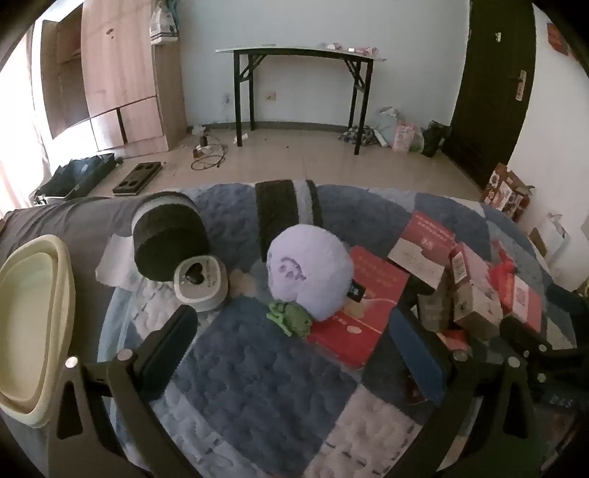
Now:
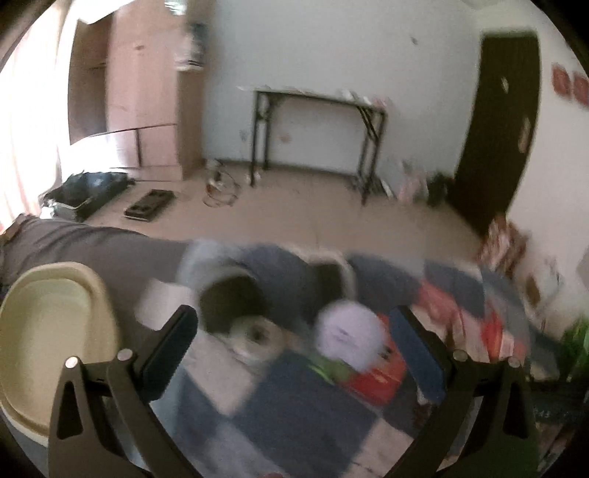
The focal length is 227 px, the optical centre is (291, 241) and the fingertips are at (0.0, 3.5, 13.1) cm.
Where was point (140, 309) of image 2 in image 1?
[98, 268]
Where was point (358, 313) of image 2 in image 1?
[314, 239]
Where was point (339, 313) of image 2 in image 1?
[289, 239]
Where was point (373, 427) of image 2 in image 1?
[349, 396]
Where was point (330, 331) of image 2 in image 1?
[276, 263]
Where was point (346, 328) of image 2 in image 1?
[297, 258]
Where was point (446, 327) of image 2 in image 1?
[445, 268]
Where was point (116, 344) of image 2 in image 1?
[71, 306]
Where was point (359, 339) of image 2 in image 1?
[316, 272]
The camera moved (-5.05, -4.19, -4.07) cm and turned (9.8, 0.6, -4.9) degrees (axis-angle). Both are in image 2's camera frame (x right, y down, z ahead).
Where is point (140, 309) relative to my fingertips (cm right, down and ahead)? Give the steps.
Same point in image 1: (98, 268)
Lens distortion: too large to triangulate
Estimated depth: about 24.1 cm
Right of the camera: about -19.9 cm
Down from the camera: about 8.9 cm
Offset = (right, down, depth) - fingertips = (-19.9, 8.9, 24.1) - (0.0, 3.5, 13.1) = (-19.9, 5.4, 11.0) cm
Is that point where the fingertips would close? no
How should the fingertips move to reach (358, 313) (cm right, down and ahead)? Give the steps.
Same point in image 1: (314, 239)
Lens distortion: too large to triangulate
Estimated depth: about 19.7 cm
Right of the camera: about 6.2 cm
Down from the camera: about 6.7 cm
Offset = (right, down, depth) - fingertips = (6.2, 6.7, 19.7) - (0.0, 3.5, 13.1) = (6.2, 3.2, 6.6) cm
Is that point where the fingertips would close? no
